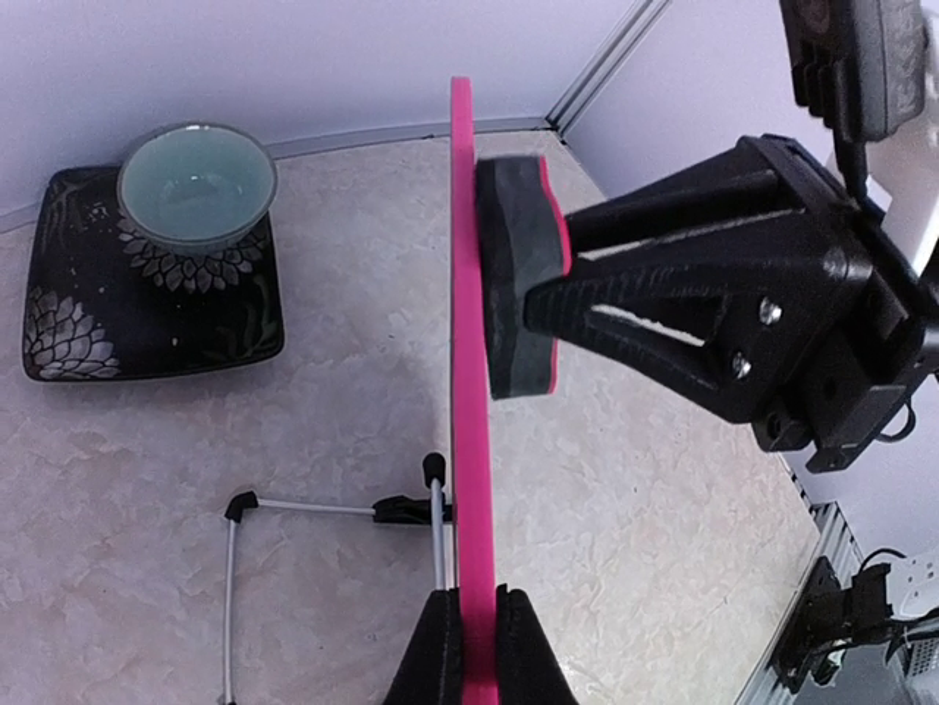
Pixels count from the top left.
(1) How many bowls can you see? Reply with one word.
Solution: One
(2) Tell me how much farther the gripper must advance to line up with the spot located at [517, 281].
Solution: 55 mm
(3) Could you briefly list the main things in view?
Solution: bowl, patterned plate, pink-edged panel, stand, robot grippers
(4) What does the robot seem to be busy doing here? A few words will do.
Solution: wiping an upright board
